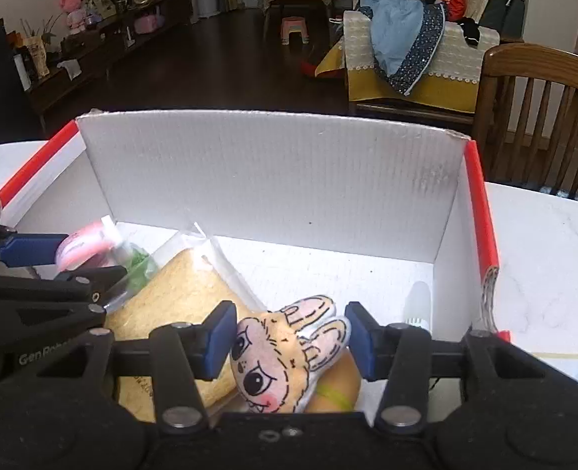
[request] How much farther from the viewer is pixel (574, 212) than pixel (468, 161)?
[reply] about 11.0 centimeters
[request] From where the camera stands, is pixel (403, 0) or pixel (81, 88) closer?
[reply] pixel (403, 0)
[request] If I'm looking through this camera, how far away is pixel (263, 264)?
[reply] about 27.0 centimeters
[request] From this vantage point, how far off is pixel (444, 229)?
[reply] about 23.4 centimeters
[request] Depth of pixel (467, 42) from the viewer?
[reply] about 127.7 centimeters
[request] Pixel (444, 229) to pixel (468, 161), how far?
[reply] about 6.7 centimeters
